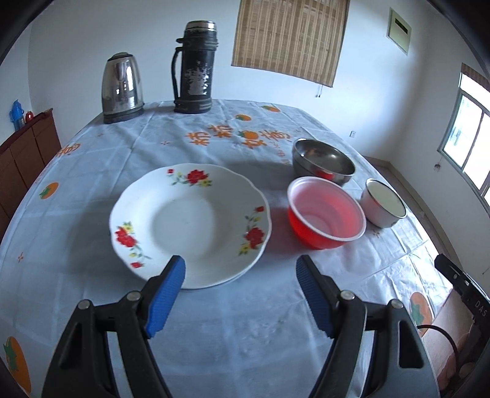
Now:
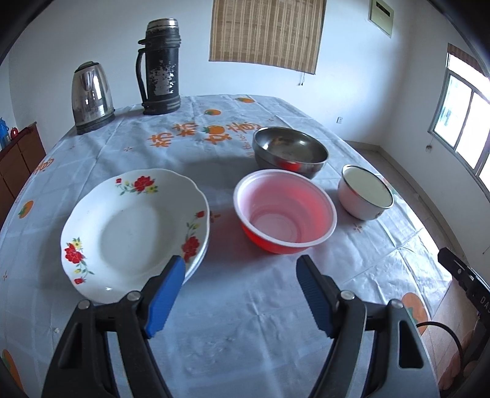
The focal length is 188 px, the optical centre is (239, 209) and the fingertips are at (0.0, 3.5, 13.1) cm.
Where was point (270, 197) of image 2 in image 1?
[309, 200]
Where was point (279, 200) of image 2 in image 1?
[316, 204]
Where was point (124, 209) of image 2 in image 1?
[176, 199]
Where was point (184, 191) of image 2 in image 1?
[239, 188]
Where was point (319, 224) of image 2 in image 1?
[351, 225]
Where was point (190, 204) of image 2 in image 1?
[247, 200]
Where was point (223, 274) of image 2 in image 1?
[274, 263]
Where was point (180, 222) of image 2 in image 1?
[236, 215]
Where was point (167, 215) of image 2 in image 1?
[222, 208]
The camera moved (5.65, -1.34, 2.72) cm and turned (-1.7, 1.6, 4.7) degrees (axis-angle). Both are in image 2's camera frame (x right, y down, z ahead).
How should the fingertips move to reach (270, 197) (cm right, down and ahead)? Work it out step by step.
In image 1: (309, 200)
Lens distortion: too large to triangulate
Depth ≈ 24.6 cm
Right of the camera = (x - centre x) · depth / focal length = (270 - 239) · 24.6 / 188 = 4.1 cm
Down from the camera = (y - centre y) · depth / focal length = (197 - 209) · 24.6 / 188 = -1.6 cm
Offset = (right, down, depth) - fingertips = (4.1, -1.6, 24.6) - (0.0, 3.5, 13.1) = (4.1, -5.1, 11.5) cm
Would the fingertips close on that exact spot? no
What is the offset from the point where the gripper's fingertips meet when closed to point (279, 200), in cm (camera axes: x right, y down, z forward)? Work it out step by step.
In image 1: (316, 204)
Lens distortion: too large to triangulate
Depth ≈ 24.8 cm
Right of the camera ≈ 5.4 cm
Down from the camera ≈ -1.1 cm
Offset = (right, down, depth) - fingertips = (5.4, -1.1, 24.8) - (0.0, 3.5, 13.1) = (5.4, -4.6, 11.7) cm
Would the fingertips close on that exact spot? no
